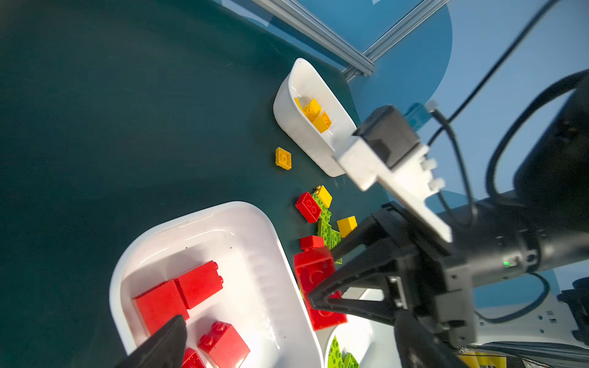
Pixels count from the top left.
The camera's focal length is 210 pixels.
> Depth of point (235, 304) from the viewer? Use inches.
approximately 10.2 inches
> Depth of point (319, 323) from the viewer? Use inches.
approximately 7.1 inches
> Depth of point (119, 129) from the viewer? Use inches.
approximately 8.9 inches
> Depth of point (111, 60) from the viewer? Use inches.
approximately 9.3 inches
